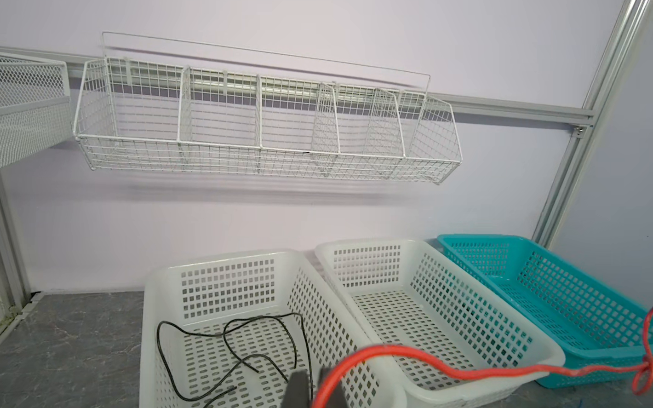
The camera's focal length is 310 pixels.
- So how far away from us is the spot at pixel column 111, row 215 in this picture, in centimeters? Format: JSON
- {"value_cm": 56}
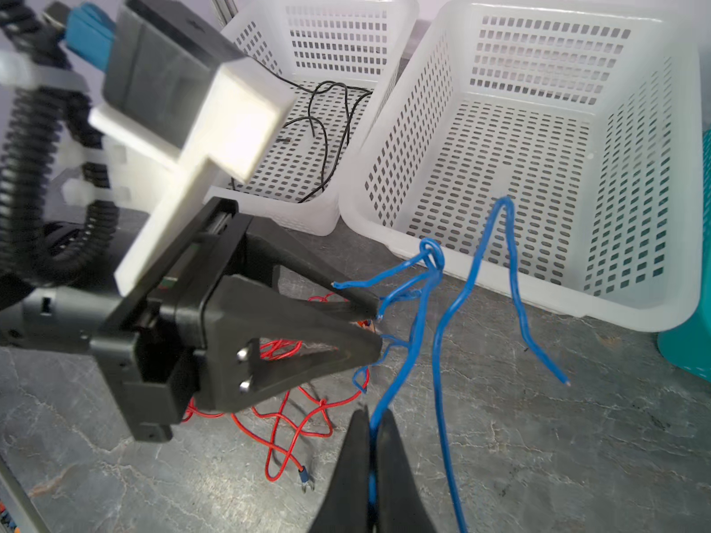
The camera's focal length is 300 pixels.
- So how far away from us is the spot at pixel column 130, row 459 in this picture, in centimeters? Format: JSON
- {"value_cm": 31}
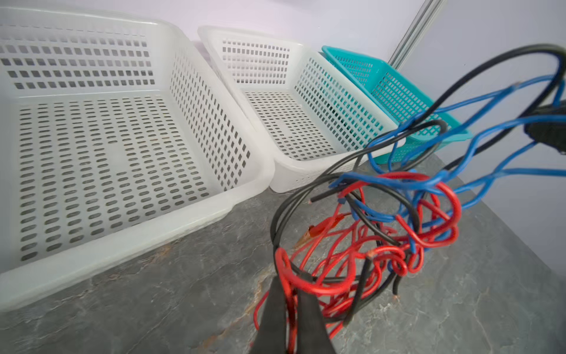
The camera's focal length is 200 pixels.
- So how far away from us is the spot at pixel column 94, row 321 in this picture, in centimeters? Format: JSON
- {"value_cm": 17}
